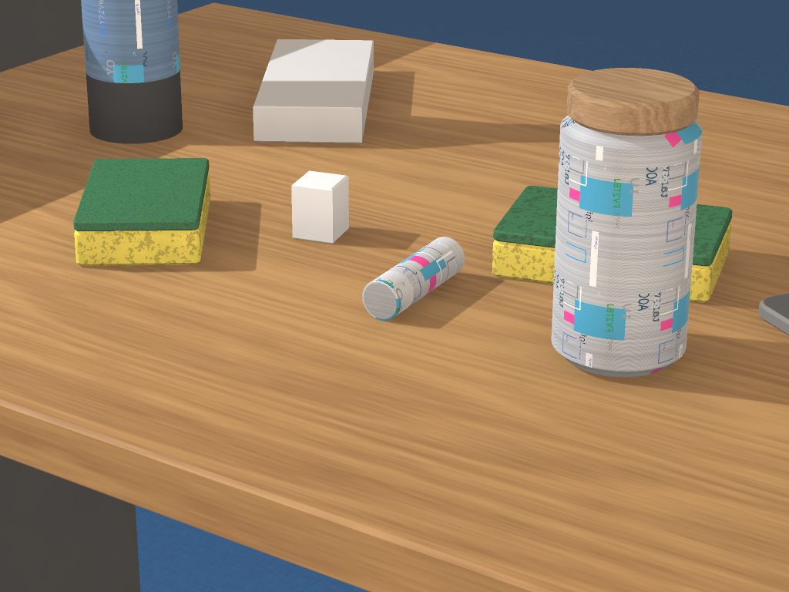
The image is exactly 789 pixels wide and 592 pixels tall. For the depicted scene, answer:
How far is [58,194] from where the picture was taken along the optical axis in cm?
107.1

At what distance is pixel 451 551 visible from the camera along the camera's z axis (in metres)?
0.71

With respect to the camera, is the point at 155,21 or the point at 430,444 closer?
the point at 430,444

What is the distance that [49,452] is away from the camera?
2.675 ft

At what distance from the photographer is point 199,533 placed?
8.301 ft

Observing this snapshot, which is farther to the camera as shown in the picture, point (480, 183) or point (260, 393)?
point (480, 183)

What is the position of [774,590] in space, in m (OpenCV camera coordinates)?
(0.142, 0.110, 0.681)

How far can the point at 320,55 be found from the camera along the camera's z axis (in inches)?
49.63

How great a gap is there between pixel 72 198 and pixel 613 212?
38.4cm

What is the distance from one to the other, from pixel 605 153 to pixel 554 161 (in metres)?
0.33

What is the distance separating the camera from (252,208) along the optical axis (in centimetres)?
105.1

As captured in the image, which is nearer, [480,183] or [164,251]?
[164,251]

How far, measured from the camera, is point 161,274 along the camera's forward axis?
0.96m

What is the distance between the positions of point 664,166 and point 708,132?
392mm

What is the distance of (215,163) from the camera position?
1124mm

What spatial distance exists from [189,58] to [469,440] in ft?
2.04

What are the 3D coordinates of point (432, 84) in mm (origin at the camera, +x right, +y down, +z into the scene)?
(27, -149, 1280)
